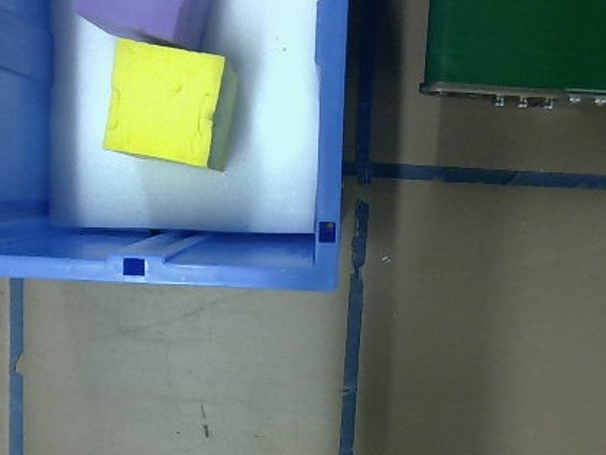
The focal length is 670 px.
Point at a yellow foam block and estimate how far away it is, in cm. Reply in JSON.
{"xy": [172, 99], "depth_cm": 36.7}
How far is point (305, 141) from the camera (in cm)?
42.9
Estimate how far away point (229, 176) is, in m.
0.431
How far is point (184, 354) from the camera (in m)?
0.483
